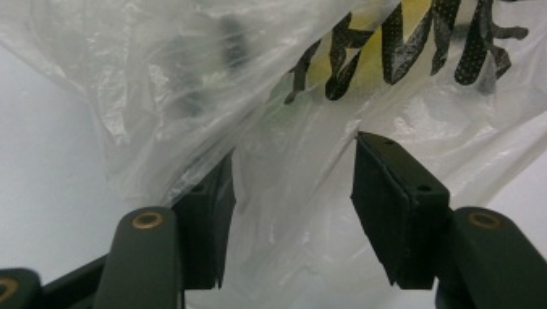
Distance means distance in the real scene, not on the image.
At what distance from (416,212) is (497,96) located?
0.387ft

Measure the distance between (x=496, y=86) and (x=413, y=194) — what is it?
11.6 centimetres

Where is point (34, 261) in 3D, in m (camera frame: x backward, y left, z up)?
(-0.124, 0.086, -0.039)

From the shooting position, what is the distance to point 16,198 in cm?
12.9

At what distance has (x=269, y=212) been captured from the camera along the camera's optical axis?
0.114 metres

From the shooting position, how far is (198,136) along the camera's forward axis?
88mm

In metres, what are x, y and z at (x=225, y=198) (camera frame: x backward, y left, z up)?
(-0.082, 0.011, -0.010)

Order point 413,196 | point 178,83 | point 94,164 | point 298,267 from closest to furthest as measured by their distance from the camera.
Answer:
point 413,196, point 178,83, point 298,267, point 94,164

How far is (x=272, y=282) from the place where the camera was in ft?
0.371

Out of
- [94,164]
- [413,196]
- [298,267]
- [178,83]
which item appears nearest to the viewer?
[413,196]

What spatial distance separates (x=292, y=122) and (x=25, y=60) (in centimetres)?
12.0

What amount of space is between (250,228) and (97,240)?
61 mm

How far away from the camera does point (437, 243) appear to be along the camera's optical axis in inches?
2.83

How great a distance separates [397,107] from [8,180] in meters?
0.153

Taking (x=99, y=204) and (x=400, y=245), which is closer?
(x=400, y=245)

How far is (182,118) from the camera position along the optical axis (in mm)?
91

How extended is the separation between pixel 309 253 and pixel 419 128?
6.8cm

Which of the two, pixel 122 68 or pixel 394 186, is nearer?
pixel 394 186

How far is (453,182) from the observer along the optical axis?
0.147 m

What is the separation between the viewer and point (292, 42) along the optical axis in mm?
92

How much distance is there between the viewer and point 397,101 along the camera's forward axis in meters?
0.135

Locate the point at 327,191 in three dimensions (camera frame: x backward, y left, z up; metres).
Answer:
(-0.122, -0.018, -0.013)

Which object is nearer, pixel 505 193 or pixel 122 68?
pixel 122 68
